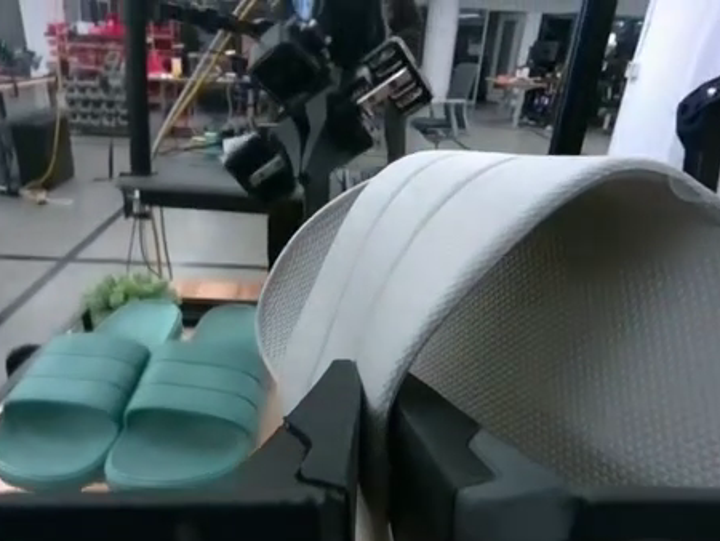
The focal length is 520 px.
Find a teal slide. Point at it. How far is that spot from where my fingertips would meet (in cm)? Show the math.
Where the fingertips would meet: pixel (364, 383), depth ≈ 11.0 cm
Teal slide: pixel (189, 434), depth ≈ 39.8 cm
Ahead = object depth - fingertip depth = 39.8 - 11.0 = 28.8 cm
Right of the fingertips ≈ -10.8 cm
Down from the fingertips ≈ 9.0 cm
Straight-line distance = √(ahead² + right² + down²) = √(28.8² + (-10.8)² + 9.0²) = 32.0 cm
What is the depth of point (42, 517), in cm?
3.5
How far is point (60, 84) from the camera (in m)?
4.511
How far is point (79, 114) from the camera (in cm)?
464.2
